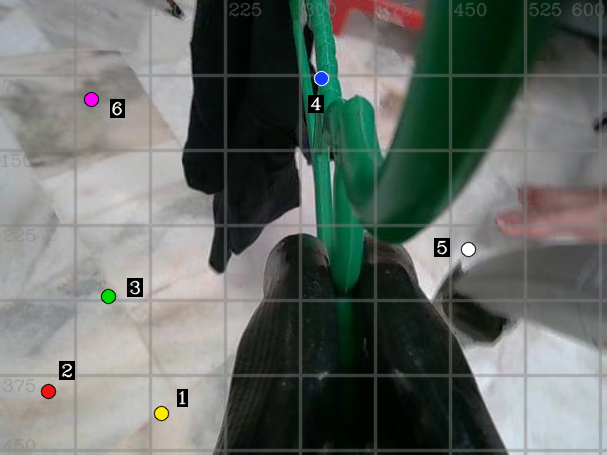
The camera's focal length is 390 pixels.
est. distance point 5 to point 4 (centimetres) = 87.3
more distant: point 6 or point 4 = point 6
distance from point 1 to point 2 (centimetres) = 21.3
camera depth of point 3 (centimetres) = 77.0
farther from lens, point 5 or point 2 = point 5
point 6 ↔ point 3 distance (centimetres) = 47.4
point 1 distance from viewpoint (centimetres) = 72.3
